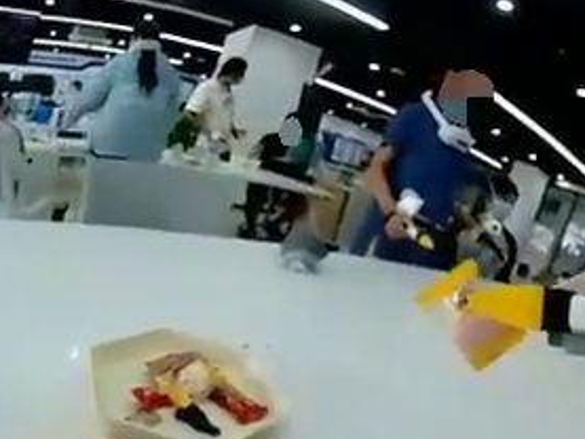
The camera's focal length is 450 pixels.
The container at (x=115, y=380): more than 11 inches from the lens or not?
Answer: yep
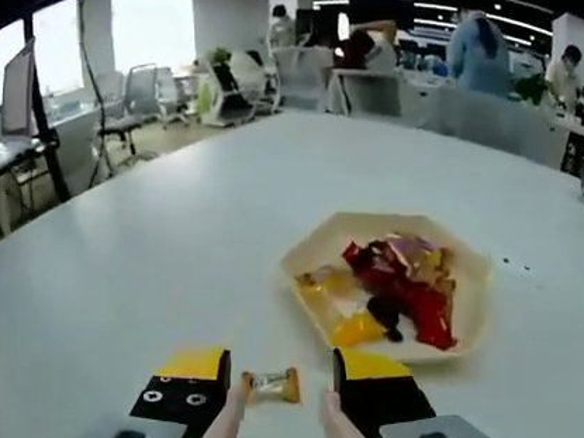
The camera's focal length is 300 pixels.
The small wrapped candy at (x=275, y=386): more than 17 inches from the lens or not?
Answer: nope
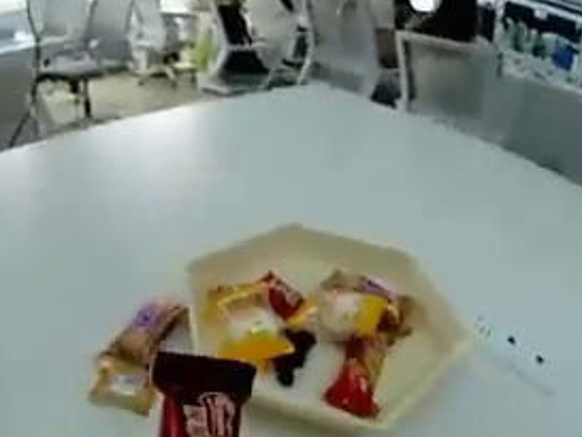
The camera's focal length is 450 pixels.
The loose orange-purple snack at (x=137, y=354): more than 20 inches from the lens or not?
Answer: nope
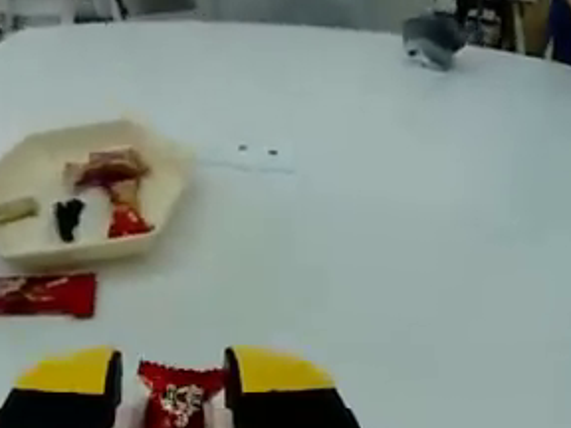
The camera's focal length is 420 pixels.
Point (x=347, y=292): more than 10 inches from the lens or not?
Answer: yep
